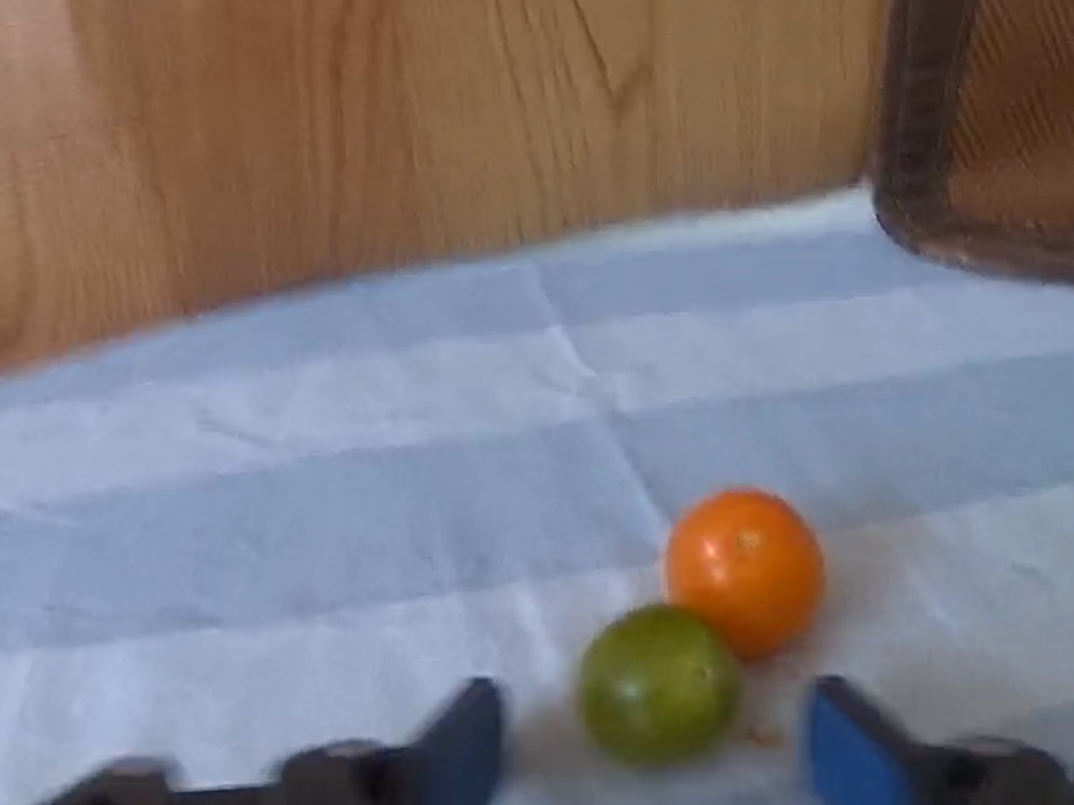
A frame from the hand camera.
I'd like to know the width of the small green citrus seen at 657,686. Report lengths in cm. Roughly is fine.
3cm

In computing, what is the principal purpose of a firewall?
Filtering network traffic for security

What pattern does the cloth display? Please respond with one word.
Striped

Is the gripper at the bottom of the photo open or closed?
It is open

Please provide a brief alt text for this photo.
Two round fruits on cloth before a gripper

